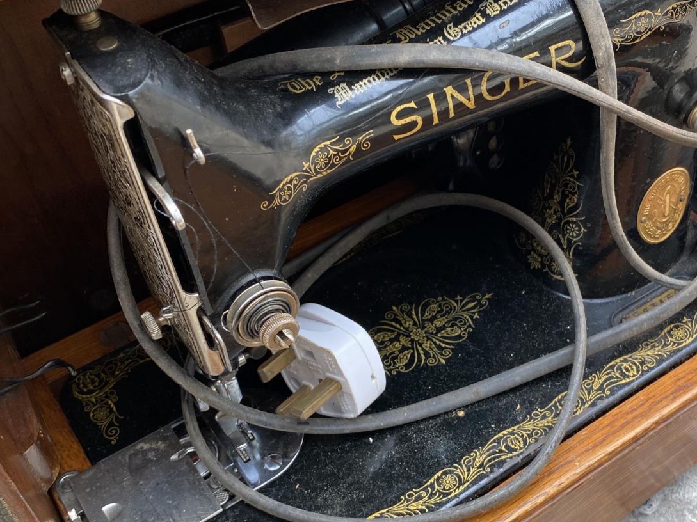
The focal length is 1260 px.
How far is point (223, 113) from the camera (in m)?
0.42
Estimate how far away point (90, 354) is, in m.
0.59
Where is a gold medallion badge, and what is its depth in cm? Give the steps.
Location: (663, 205)
Endpoints: (647, 240), (681, 168)
Span in pixels = √((681 − 647)² + (240 − 168)²) = 80 px
Physical span ≈ 3.6 cm
Depth = focal length × physical span ÷ span in pixels = 1260 × 3.6 ÷ 80 = 56.7 cm
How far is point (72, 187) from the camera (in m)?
0.60
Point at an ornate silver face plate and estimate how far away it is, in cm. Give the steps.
Location: (143, 221)
Endpoints: (75, 64), (212, 375)
Span in pixels = √((212 − 75)² + (375 − 64)²) = 340 px
Physical span ≈ 11.9 cm
Depth = focal length × physical span ÷ span in pixels = 1260 × 11.9 ÷ 340 = 44.1 cm
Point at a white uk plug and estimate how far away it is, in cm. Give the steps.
Location: (336, 359)
Endpoints: (301, 306), (367, 406)
Span in pixels = √((367 − 301)² + (406 − 306)²) = 120 px
Physical span ≈ 5.1 cm
Depth = focal length × physical span ÷ span in pixels = 1260 × 5.1 ÷ 120 = 53.5 cm
